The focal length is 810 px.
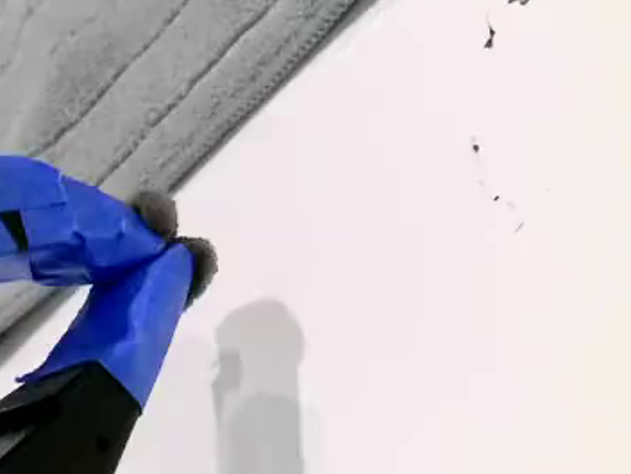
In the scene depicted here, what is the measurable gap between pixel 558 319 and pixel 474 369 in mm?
15

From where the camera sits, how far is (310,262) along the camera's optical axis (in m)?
0.149

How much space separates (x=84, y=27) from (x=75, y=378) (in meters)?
0.130

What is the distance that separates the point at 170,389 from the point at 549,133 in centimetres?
8.7

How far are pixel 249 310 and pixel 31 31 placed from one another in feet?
0.388

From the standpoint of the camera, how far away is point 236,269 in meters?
0.159

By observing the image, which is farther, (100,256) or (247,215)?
(247,215)

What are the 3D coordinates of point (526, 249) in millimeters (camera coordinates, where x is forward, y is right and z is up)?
(126, 32, -2)

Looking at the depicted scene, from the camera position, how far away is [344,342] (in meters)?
0.141

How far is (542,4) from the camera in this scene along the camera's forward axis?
0.133 meters

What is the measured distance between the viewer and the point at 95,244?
11.0cm

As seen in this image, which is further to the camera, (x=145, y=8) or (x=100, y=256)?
(x=145, y=8)

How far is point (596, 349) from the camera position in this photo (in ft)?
0.384

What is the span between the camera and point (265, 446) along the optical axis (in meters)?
0.145

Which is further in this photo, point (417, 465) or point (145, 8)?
point (145, 8)

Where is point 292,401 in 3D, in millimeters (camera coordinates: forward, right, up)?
(144, -4, -29)

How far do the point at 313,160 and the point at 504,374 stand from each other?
54 mm

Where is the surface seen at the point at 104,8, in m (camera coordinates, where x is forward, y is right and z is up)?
(0.198, -0.054, 0.058)

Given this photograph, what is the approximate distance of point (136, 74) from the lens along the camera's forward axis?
0.184 m

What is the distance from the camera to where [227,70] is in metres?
0.169
